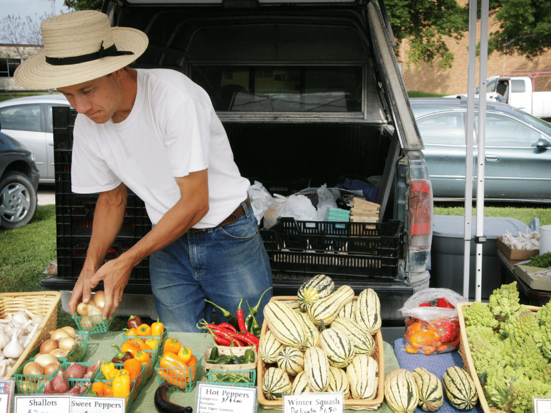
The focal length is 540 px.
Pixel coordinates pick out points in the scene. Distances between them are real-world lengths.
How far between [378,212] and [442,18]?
48.2 feet

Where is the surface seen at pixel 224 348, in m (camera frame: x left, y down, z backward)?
(0.18, 0.51, -1.94)

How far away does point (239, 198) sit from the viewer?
234 centimetres

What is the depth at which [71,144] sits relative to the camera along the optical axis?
10.4 ft

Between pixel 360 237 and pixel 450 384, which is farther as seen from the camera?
pixel 360 237

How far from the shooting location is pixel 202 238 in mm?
2334

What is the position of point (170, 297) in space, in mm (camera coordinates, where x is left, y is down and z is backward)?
(477, 415, -2483)

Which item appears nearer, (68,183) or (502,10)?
(68,183)

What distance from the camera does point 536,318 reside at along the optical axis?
204cm

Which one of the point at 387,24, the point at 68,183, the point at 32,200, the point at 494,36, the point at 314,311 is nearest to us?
the point at 314,311

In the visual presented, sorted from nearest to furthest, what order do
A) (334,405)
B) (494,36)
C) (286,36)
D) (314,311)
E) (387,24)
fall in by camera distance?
1. (334,405)
2. (314,311)
3. (387,24)
4. (286,36)
5. (494,36)

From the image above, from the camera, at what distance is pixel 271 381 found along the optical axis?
1.77 metres

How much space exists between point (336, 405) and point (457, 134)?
6804mm

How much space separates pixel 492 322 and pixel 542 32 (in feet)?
50.1

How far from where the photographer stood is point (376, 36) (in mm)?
3553

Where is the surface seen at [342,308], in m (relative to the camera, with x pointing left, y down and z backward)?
(-0.26, 0.39, -2.08)

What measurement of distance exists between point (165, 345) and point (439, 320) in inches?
49.0

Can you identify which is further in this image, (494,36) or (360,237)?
(494,36)

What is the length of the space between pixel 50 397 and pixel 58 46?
1.16 m

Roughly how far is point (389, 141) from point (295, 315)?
130 inches

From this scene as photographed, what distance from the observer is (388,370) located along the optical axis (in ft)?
6.90

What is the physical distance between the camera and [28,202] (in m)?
7.24

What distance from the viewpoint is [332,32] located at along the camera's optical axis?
16.8ft
